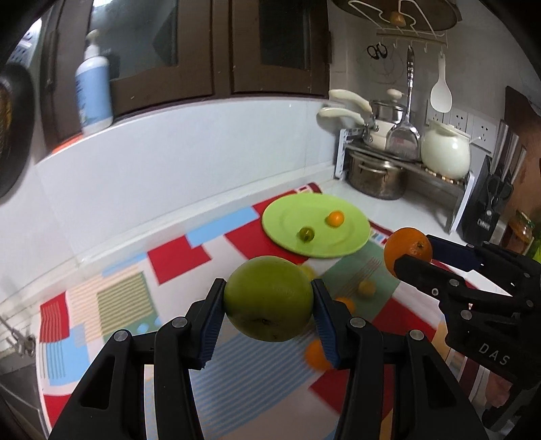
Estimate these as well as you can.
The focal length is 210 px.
Q: How far does pixel (123, 150) lie from the point of view of this shot?
A. 257 mm
B. 124 mm
A: A. 257 mm
Q: Estimate the distance between the camera and pixel (146, 387).
A. 163 mm
B. 230 mm
A: A. 163 mm
Q: Estimate depth: pixel (182, 168).
A. 168 mm
B. 343 mm
A: B. 343 mm
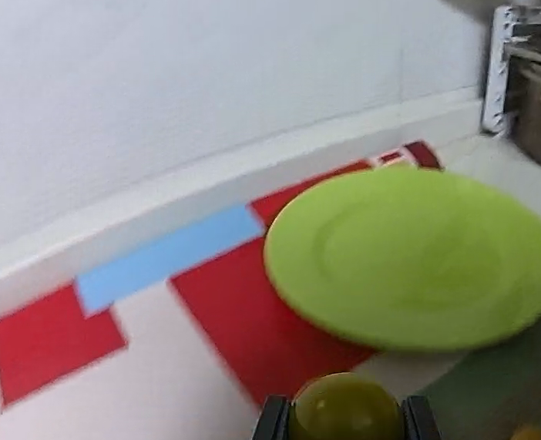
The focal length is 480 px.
Q: How far does pixel (381, 183) lie from the point of view of this shot?
A. 200 mm
B. 417 mm
C. 871 mm
D. 1816 mm
A: B. 417 mm
Q: Estimate the distance between the camera and pixel (502, 100).
A. 262 mm
B. 71 mm
C. 137 mm
D. 502 mm
A: D. 502 mm
Q: Estimate depth: pixel (112, 270).
A. 87 mm
B. 176 mm
C. 359 mm
D. 732 mm
A: C. 359 mm
